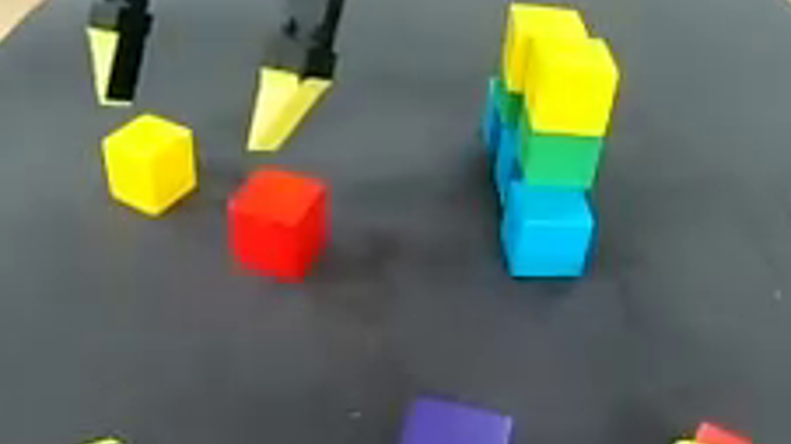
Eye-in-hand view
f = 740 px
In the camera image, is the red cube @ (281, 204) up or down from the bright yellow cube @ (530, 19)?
Down
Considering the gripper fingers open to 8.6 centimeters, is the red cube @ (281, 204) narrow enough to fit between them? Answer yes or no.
Yes
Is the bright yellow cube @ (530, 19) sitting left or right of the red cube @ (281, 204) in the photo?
Right
